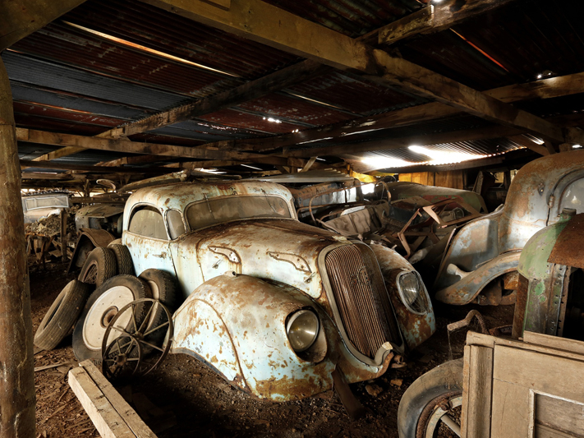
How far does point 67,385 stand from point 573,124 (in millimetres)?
7902

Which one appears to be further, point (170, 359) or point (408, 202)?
point (408, 202)

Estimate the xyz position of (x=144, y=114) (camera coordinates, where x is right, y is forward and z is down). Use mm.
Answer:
(-2228, 5141, -1569)

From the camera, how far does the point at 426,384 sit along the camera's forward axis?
2.07 meters

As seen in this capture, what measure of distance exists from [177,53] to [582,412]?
12.0ft

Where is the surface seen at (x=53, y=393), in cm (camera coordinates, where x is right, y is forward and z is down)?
(-221, 313, 161)

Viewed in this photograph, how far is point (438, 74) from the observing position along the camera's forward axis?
363 cm

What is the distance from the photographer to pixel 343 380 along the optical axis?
2705mm

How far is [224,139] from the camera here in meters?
7.37

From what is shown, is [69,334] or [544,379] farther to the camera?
[69,334]

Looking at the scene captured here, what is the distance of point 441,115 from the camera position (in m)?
4.86

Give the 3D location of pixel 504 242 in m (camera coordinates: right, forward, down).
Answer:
(2.67, 4.50, 0.29)

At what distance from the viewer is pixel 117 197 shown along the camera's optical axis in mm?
8869

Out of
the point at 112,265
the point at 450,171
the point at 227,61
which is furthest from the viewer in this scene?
the point at 450,171

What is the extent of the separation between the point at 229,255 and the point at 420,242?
382cm

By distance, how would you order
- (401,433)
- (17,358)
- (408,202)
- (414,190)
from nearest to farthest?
(17,358) < (401,433) < (408,202) < (414,190)

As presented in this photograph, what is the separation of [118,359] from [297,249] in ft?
6.89

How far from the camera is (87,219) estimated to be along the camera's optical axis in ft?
25.5

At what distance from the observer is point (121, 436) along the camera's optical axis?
2.03 meters

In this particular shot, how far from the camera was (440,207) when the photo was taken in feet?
21.8

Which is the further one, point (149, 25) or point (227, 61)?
point (227, 61)

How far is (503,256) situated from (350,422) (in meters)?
2.61

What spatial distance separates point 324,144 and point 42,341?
6.90 meters
